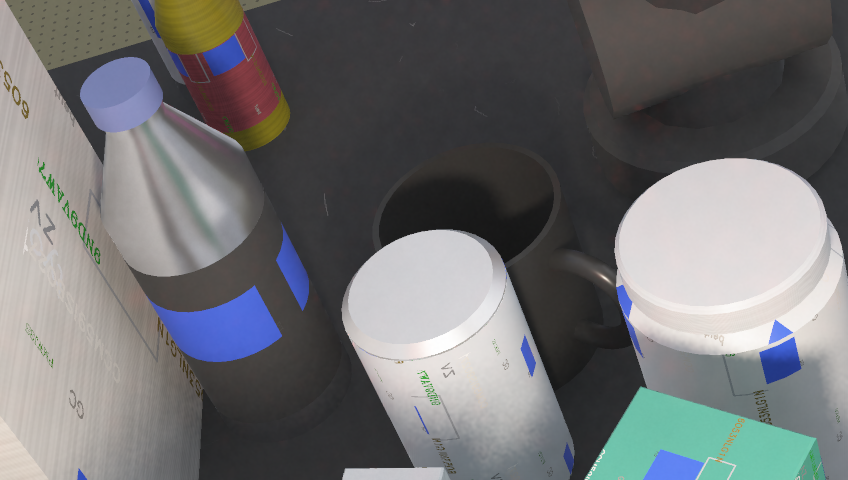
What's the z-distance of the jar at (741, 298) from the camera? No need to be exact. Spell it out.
Five hundred seventy-five millimetres

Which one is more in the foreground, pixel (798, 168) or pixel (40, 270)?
Pixel (40, 270)

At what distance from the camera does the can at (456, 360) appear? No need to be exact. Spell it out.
Six hundred twenty-seven millimetres

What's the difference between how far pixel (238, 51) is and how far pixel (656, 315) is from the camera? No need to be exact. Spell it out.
Two hundred ninety-eight millimetres

